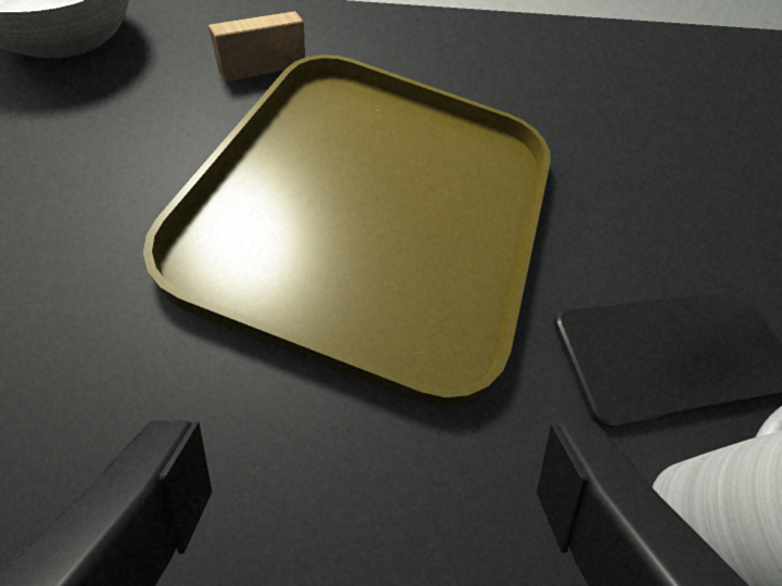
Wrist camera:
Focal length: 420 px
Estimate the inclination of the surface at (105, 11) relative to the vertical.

Around 17°

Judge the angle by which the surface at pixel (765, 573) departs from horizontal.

Around 87°

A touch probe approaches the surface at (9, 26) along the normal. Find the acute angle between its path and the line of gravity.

Around 77°

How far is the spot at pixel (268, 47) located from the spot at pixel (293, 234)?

Around 7 inches

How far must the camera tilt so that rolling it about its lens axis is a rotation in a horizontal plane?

Around 31°

